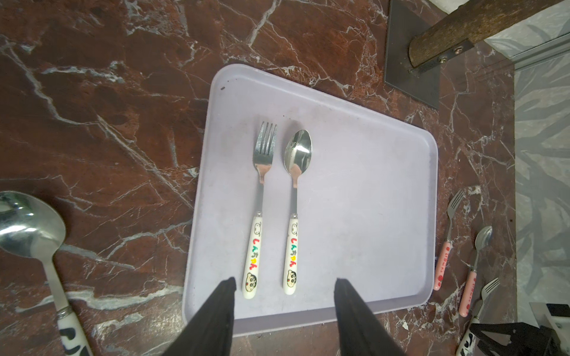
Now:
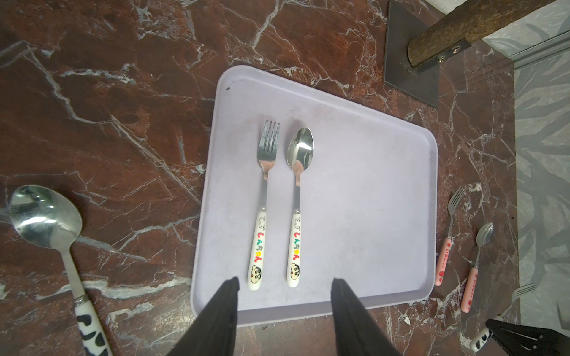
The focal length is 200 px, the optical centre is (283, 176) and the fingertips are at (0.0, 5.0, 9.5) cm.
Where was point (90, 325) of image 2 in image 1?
[74, 339]
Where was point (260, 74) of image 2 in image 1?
[256, 73]
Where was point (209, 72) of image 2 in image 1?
[202, 71]
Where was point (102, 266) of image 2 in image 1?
[88, 276]
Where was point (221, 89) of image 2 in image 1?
[215, 88]
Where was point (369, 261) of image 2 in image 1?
[368, 266]
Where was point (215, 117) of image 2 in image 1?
[209, 117]
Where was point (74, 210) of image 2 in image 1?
[56, 217]
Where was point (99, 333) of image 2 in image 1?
[84, 347]
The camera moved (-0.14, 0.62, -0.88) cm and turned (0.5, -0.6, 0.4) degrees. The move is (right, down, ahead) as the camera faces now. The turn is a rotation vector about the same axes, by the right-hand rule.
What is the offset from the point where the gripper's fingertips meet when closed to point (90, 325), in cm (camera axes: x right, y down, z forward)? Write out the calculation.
Match in image 1: (74, 339)
Lens distortion: small
With the camera's turn undone = (74, 339) rotated by (-0.5, 0.6, -0.4) degrees = (78, 342)
Disparity in y = 342 - 325 = 17 px
Pixels from centre = 342 - 176 = 166 px
Depth = (focal length * move down - pixels from centre * move ahead) / disparity = (200 * 0.62 - 166 * (-0.88)) / 17 = (124 - (-146.08)) / 17 = 270.08 / 17 = 15.9 cm
Right of the camera ≈ -15.4 cm
Down from the camera ≈ 11.1 cm
Offset = (right, down, depth) - fingertips = (-15.4, 11.1, 15.9) - (0.0, 5.0, 9.5) = (-15.4, 6.1, 6.4) cm
Would closing now pinch that exact spot? no
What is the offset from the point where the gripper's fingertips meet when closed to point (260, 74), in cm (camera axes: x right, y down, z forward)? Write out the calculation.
Match in image 1: (256, 73)
Lens distortion: small
With the camera's turn undone = (256, 73) rotated by (-0.5, 0.6, -0.4) degrees = (258, 76)
Disparity in x = 258 - 260 = -2 px, too small to triangulate
Depth by eye ≈ 24.0 cm
Right of the camera ≈ -2.8 cm
Down from the camera ≈ -11.6 cm
Offset = (right, down, depth) - fingertips = (-2.8, -11.6, 24.0) - (0.0, 5.0, 9.5) = (-2.8, -16.6, 14.5) cm
Would closing now pinch that exact spot? no
